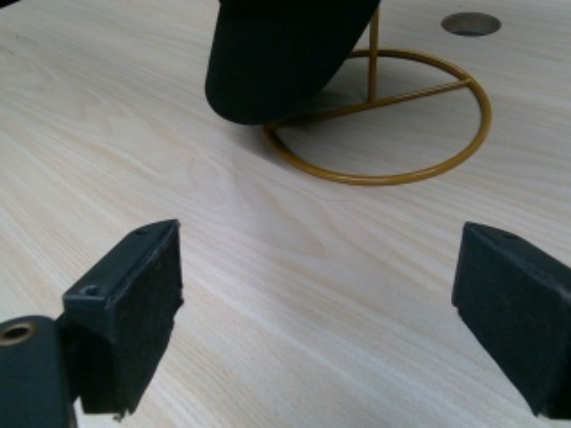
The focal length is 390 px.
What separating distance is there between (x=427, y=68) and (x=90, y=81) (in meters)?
0.298

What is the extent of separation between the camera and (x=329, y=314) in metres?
0.182

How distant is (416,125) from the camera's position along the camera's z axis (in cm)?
26.4

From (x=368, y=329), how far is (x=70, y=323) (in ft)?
0.457

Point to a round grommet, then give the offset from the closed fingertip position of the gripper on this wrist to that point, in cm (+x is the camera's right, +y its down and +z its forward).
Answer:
(471,24), offset (16.0, -17.7, 23.6)

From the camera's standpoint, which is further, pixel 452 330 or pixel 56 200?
pixel 56 200

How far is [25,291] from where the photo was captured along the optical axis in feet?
0.685

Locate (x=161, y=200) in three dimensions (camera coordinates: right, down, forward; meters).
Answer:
(-0.078, -0.008, 0.243)

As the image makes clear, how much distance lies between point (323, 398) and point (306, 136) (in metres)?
0.170

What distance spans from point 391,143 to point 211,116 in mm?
136

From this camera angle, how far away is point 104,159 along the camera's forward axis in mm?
278

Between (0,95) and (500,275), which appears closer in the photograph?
(500,275)

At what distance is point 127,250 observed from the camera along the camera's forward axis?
0.250 ft

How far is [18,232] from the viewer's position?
0.781 ft

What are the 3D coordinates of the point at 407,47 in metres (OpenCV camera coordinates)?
(0.105, -0.144, 0.334)

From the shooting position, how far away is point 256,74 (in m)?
0.194

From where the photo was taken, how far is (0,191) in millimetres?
266

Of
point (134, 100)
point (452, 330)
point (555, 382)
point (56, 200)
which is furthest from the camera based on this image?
point (134, 100)
